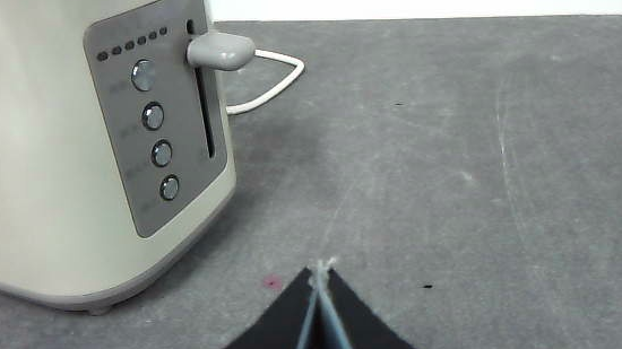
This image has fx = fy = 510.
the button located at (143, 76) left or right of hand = left
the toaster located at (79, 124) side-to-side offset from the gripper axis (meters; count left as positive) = 0.103
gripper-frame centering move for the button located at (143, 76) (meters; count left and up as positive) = [0.084, 0.031]
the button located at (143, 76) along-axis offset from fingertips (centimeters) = 12.2
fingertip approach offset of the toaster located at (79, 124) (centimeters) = 9.3
